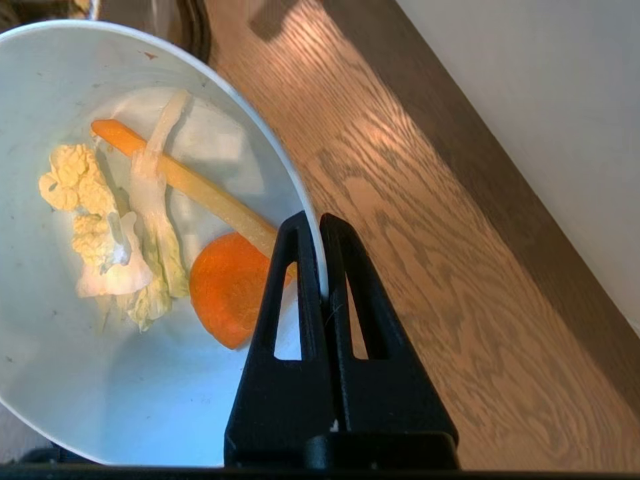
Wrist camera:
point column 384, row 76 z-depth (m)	0.599
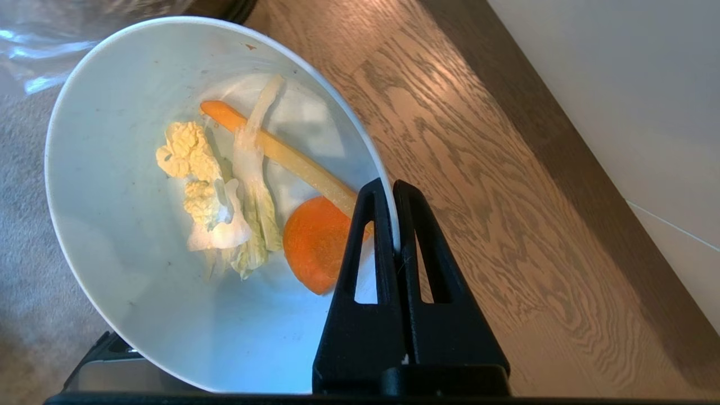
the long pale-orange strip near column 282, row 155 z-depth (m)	0.144
